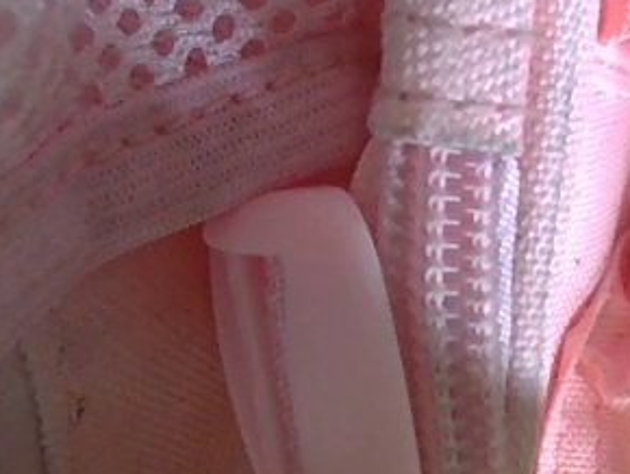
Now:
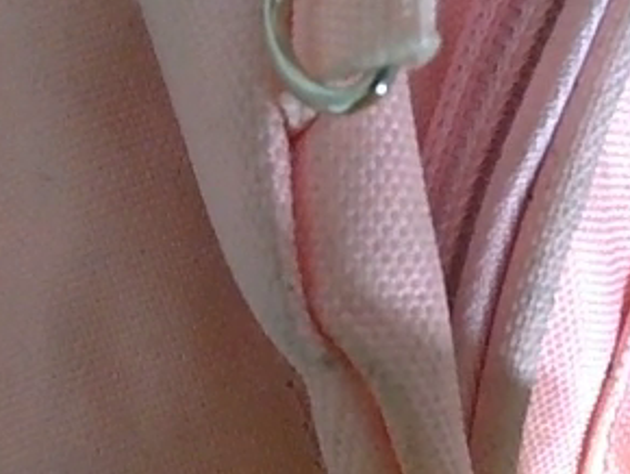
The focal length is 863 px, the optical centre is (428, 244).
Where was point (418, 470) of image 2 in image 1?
moved
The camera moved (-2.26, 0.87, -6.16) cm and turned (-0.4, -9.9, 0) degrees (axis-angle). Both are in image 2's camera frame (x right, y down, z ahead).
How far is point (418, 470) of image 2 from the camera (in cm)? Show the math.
In image 1: it moved, so can't triangulate
Depth by eye ≈ 6.6 cm
